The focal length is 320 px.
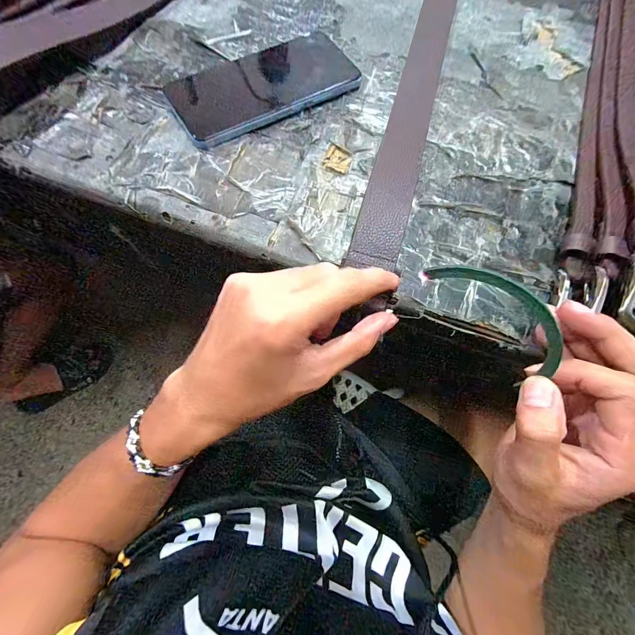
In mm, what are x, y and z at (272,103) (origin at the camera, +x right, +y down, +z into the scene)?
(-38, -184, 276)

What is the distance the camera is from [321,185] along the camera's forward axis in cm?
25.2

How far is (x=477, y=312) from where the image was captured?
0.23 meters

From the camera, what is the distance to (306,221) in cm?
24.0

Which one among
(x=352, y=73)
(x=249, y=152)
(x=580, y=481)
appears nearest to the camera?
(x=580, y=481)

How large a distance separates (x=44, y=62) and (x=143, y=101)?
0.08 meters

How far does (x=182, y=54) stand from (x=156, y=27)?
43 millimetres

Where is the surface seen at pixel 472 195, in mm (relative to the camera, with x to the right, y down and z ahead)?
(126, -99, 261)

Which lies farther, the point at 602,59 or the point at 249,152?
the point at 602,59

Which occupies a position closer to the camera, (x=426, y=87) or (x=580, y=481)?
(x=580, y=481)

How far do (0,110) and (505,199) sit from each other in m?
0.41

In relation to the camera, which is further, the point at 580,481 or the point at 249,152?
the point at 249,152

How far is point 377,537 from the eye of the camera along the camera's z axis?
294 millimetres

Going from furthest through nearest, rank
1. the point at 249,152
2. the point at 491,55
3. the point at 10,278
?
1. the point at 10,278
2. the point at 491,55
3. the point at 249,152

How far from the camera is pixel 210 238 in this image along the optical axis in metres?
0.24

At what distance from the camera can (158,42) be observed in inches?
11.68

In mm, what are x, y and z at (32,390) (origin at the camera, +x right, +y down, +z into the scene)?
(-781, 200, 877)

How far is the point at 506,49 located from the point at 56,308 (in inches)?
40.01

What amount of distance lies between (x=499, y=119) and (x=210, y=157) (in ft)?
0.84

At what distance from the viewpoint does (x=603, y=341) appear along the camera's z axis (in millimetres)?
182

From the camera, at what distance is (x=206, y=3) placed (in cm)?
32.0

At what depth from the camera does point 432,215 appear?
0.821ft

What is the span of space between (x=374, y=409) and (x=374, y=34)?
1.590ft
